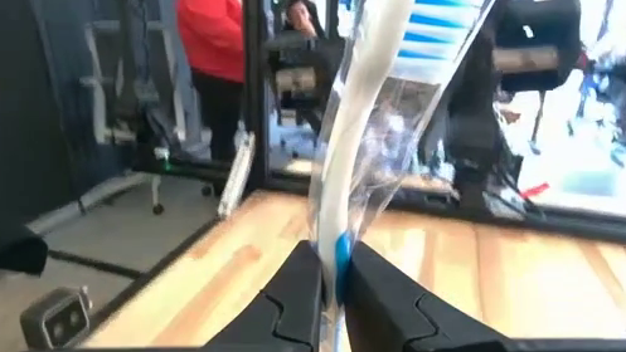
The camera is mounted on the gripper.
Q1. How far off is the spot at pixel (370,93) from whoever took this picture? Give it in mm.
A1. 101

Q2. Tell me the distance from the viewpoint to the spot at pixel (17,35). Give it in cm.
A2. 208.2

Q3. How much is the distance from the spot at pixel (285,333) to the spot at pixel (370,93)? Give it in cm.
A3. 6.3

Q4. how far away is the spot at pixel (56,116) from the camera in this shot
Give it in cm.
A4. 232.3

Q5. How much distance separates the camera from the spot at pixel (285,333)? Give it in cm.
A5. 6.0

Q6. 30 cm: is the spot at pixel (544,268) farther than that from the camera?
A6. Yes

